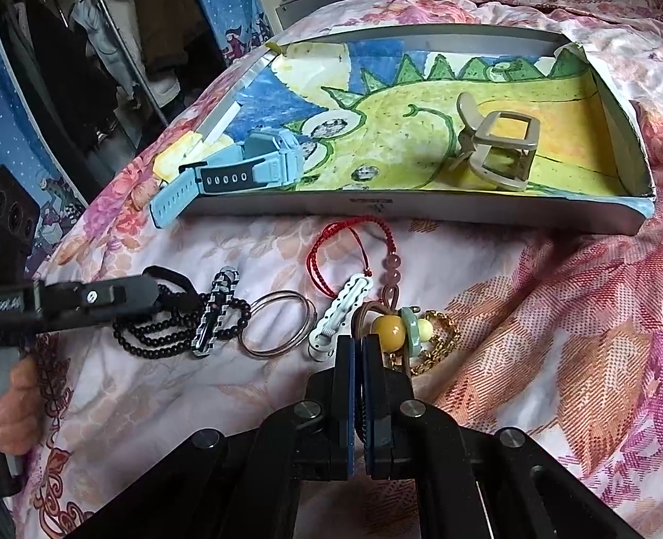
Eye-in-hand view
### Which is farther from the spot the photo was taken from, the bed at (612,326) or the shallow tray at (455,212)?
The shallow tray.

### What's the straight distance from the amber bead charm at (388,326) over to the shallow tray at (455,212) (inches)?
2.8 inches.

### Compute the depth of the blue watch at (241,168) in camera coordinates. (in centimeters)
18.8 centimeters.

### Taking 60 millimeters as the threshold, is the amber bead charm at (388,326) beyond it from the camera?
Yes.

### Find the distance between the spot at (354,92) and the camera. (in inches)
10.8 inches.

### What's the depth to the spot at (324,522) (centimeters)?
8.3 centimeters.

